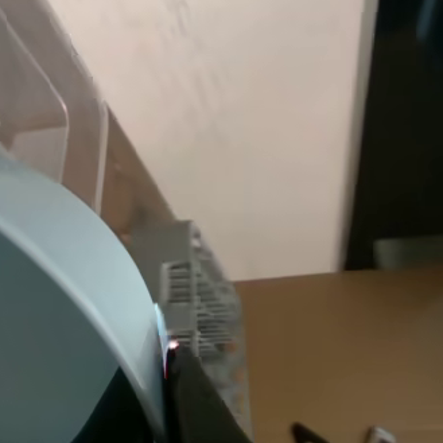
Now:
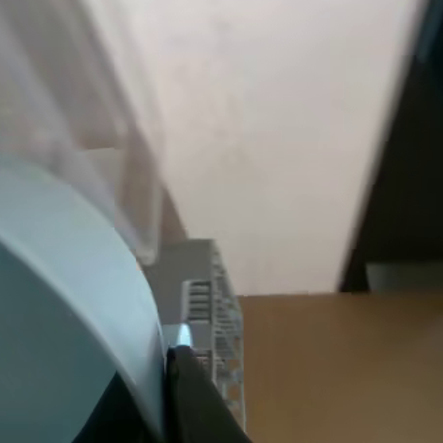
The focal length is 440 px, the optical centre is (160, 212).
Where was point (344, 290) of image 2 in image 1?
[347, 268]
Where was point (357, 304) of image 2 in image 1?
[357, 282]
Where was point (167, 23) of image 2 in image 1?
[122, 2]
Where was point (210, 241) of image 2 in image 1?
[189, 222]
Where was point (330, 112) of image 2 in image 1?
[301, 84]
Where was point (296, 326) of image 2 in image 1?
[296, 308]
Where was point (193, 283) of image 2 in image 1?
[172, 266]
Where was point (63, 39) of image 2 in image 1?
[10, 23]
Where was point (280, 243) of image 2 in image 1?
[271, 224]
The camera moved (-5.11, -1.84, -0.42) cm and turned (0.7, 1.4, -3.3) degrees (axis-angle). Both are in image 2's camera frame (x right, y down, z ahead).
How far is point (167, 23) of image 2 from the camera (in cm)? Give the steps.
Match in image 1: (122, 2)
Lens distortion: small
Corrected for the turn = (122, 2) rotated by (-0.7, -1.4, 3.3) degrees = (123, 6)
Disparity in x = 123 - 167 = -44 px
Pixels from centre = 123 - 160 = -37 px
Depth = (focal length * move right - pixels from centre * move ahead) / disparity = (440 * (-5.11) - (-37) * (-0.42)) / (-44) = (-2248.4 - 15.54) / (-44) = -2263.94 / (-44) = 51.5 cm
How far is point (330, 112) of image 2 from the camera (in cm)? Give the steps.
Match in image 1: (301, 84)
Lens distortion: small
Corrected for the turn = (301, 84) rotated by (-0.7, -1.4, 3.3) degrees = (296, 99)
Disparity in x = 296 - 330 = -34 px
Pixels from centre = 296 - 160 = 136 px
Depth = (focal length * move right - pixels from centre * move ahead) / disparity = (440 * (-5.11) - 136 * (-0.42)) / (-34) = (-2248.4 - (-57.12)) / (-34) = -2191.28 / (-34) = 64.4 cm
